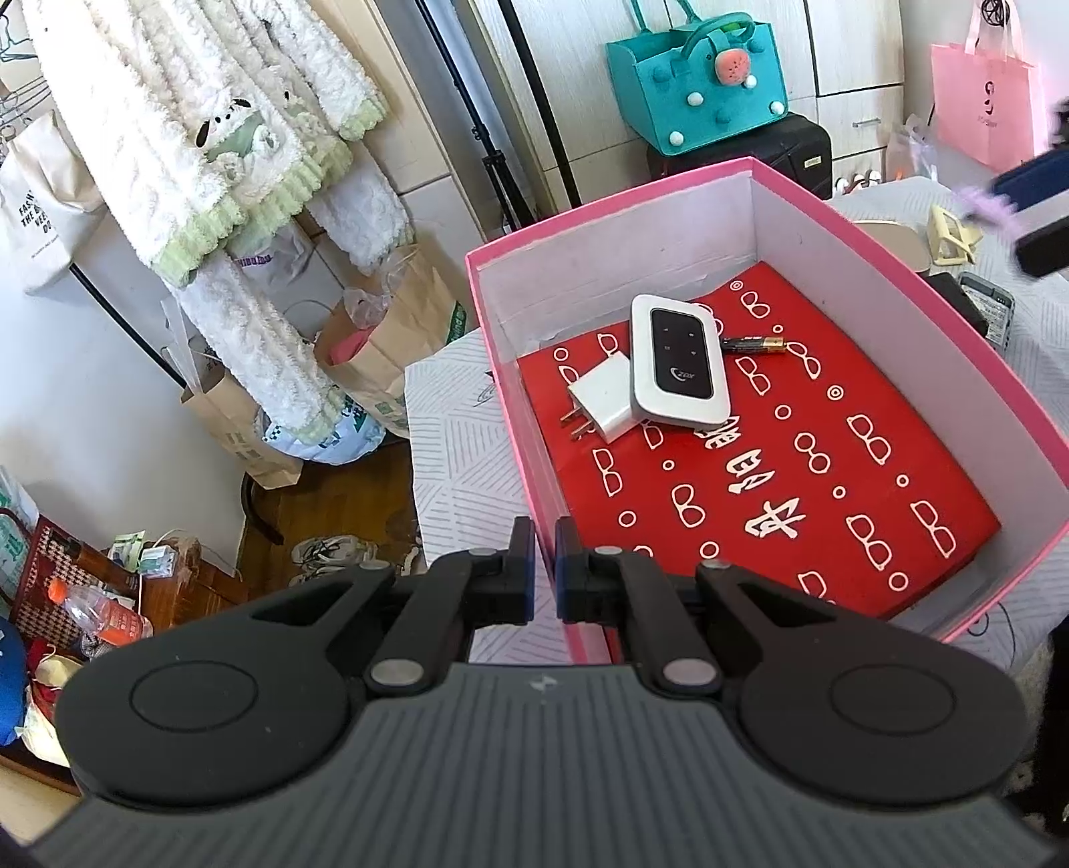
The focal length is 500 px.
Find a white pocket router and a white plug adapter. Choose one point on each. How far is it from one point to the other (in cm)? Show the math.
White pocket router: at (679, 361), depth ≈ 28.5 cm
White plug adapter: at (605, 398), depth ≈ 28.6 cm
Gap across the image ≈ 4.9 cm
Depth gap = 28.6 - 28.5 = 0.1 cm
Total distance = √(gap across the image² + depth gap²) = √(4.9² + 0.1²) = 4.9 cm
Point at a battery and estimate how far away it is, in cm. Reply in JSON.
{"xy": [752, 344], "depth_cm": 28.4}
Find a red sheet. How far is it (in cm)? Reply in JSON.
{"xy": [769, 468], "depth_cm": 24.1}
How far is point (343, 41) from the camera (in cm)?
70.6
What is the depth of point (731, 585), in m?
0.080
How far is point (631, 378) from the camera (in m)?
0.285
